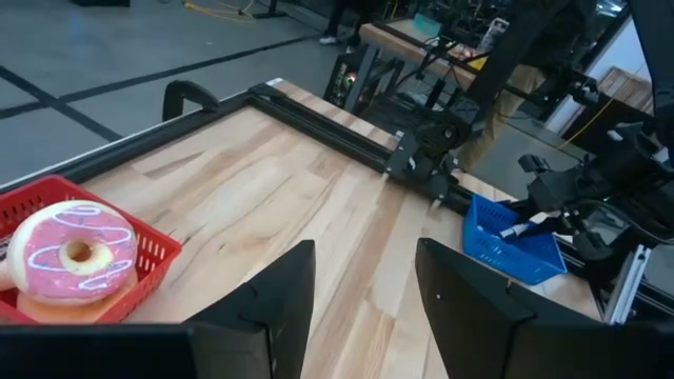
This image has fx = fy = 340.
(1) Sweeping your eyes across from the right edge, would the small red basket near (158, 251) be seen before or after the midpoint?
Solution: After.
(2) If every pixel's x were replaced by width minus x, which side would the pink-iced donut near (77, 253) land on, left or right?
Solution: Right.
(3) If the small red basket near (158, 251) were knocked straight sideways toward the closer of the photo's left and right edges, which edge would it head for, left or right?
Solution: Left.
